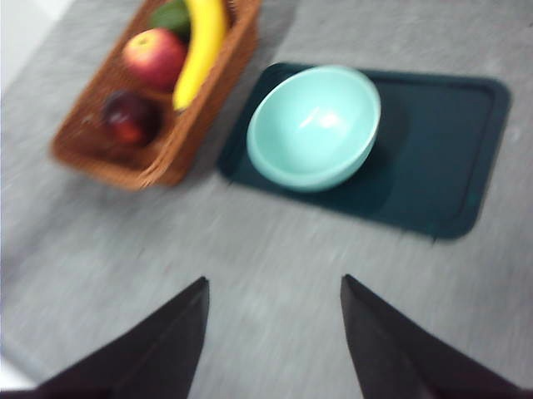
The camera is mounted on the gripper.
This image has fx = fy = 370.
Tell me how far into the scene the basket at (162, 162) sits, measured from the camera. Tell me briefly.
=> 38.2 cm, roughly.
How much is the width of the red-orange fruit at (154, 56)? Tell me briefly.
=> About 6.8 cm across.
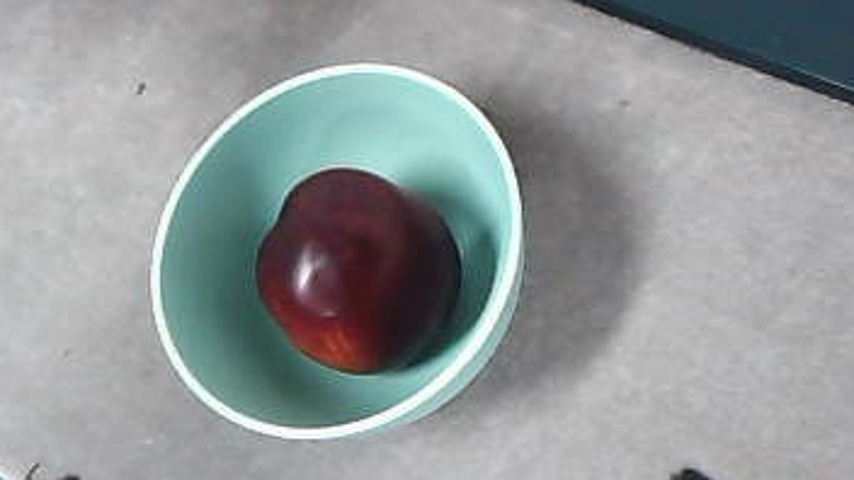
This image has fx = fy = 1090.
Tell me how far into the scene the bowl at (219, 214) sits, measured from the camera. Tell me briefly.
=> 37.4 cm, roughly.
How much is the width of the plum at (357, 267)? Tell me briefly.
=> About 6.3 cm across.
